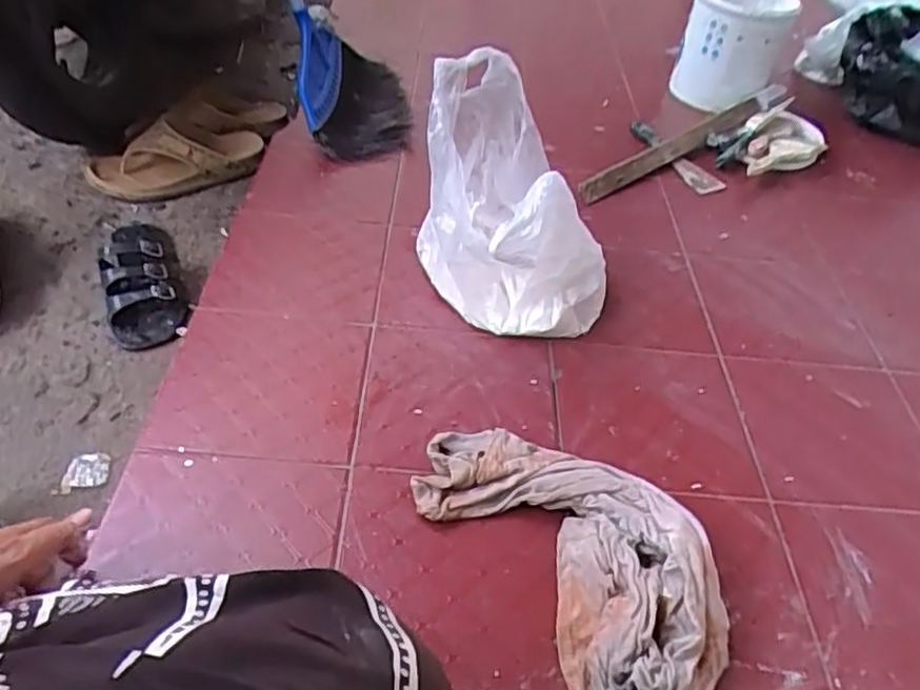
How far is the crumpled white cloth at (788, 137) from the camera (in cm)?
126.8
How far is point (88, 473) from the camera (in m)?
0.69
